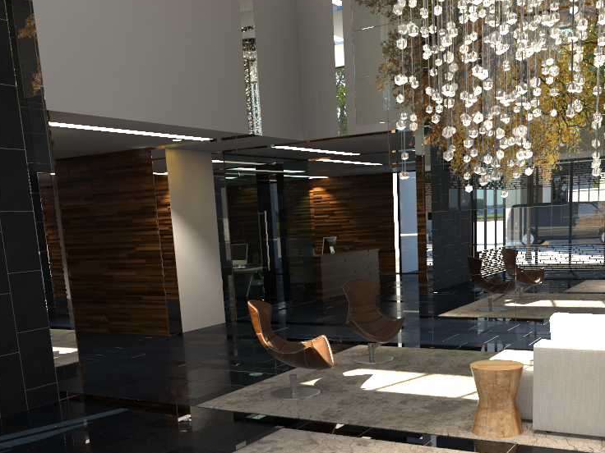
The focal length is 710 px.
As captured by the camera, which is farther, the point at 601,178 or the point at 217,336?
the point at 217,336

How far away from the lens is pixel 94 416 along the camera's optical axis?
630cm

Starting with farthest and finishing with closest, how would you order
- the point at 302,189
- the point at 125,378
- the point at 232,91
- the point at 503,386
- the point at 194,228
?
the point at 302,189 → the point at 194,228 → the point at 232,91 → the point at 125,378 → the point at 503,386

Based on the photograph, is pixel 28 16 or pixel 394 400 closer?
pixel 394 400

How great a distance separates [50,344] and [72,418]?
102cm

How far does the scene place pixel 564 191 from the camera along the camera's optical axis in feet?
29.6

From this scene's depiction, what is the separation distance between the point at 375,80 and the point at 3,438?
6113 mm

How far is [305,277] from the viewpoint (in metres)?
14.3

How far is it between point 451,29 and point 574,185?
6.12 m

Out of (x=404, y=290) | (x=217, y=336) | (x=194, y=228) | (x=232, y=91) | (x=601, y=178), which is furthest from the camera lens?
(x=404, y=290)

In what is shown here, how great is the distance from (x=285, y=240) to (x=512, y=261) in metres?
5.34

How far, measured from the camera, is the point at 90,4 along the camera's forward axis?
782 centimetres

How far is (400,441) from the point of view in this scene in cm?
504

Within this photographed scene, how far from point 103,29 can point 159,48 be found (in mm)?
806

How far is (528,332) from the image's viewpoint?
30.4 feet

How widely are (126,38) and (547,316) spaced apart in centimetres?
602

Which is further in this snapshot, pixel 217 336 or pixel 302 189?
pixel 302 189

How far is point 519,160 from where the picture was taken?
327cm

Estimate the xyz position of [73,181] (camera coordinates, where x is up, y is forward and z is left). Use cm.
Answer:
(67, 1184, 365)

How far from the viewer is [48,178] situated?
7.18 metres

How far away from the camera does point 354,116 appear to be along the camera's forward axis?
10.6m

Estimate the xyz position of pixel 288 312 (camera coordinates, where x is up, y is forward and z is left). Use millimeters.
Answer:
(-1565, 12989, 267)

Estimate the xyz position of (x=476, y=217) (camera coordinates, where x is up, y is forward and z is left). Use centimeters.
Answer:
(12, 966, -233)
